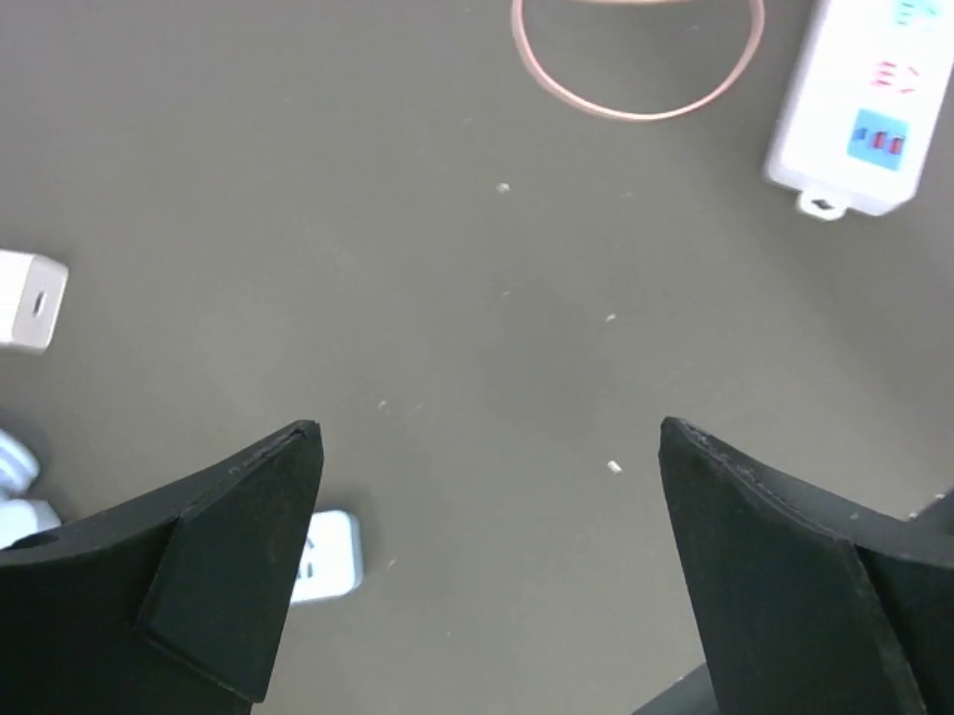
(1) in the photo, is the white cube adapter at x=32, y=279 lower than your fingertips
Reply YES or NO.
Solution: NO
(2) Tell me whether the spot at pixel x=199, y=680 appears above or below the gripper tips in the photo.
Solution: below
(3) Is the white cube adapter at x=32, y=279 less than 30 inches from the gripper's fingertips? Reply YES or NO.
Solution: YES
